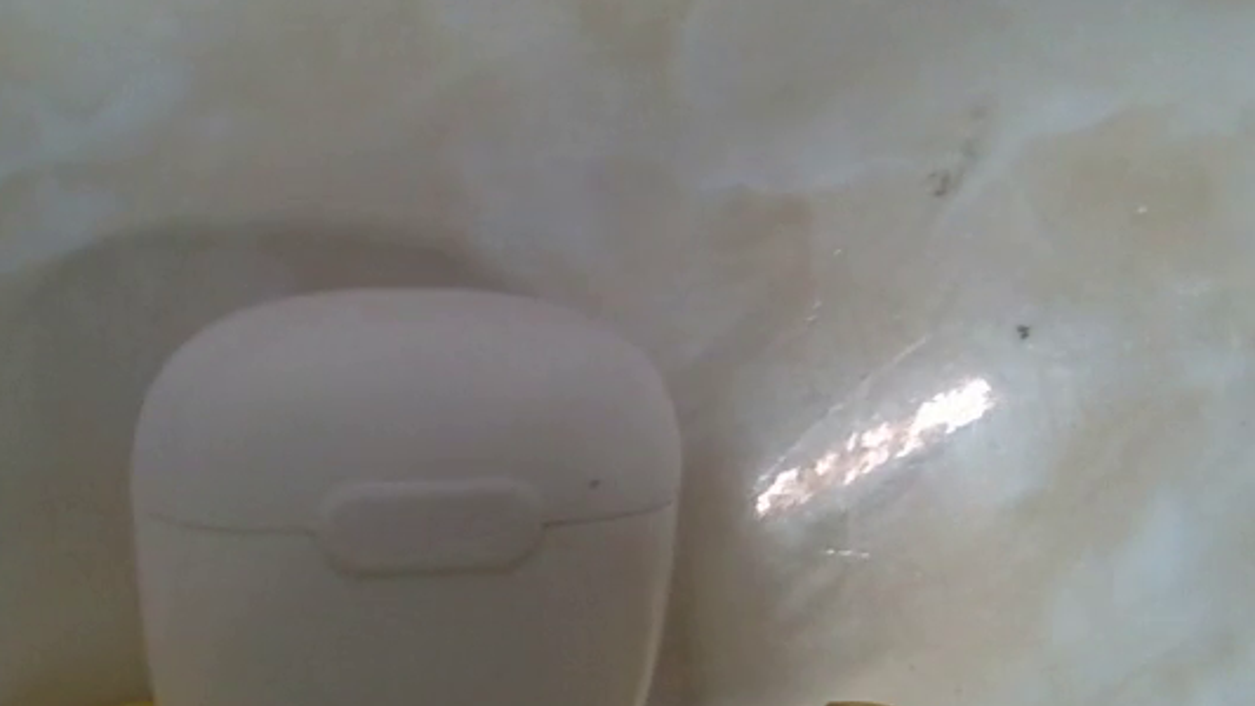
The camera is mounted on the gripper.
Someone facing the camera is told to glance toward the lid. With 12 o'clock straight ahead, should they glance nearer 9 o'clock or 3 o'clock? 3 o'clock
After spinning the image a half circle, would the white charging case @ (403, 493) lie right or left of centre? Right
